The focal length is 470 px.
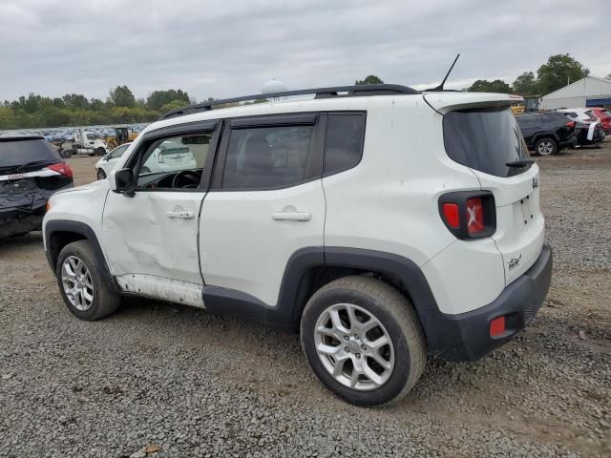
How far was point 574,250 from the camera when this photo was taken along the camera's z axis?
562 cm

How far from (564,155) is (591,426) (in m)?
16.7

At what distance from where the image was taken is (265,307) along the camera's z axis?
310 cm

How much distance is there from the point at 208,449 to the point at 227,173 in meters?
1.74

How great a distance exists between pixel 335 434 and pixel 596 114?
2144cm

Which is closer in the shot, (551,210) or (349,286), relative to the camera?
(349,286)

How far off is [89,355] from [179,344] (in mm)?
683

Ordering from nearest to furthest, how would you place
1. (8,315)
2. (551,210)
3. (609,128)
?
(8,315) → (551,210) → (609,128)

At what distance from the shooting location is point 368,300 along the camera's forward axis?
2.63 metres

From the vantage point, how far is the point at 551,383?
299 cm

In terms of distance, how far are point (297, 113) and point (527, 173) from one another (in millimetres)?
1482

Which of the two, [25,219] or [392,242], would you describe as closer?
[392,242]

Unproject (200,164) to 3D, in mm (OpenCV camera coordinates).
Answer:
(-830, -512, 3764)

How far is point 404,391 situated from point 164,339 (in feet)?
6.96

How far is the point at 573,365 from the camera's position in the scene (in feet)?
10.4

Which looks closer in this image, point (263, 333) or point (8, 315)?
point (263, 333)

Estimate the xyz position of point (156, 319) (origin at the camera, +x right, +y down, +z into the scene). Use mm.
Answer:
(-1370, 827, 4348)

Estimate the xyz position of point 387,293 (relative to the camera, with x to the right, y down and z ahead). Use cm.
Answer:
(46, 36, 265)

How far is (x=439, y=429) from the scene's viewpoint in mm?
2633

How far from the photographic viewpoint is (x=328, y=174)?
2.80m

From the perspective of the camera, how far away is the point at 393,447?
8.19 feet

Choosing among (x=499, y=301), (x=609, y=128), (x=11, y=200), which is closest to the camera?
(x=499, y=301)

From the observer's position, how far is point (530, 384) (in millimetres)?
2996
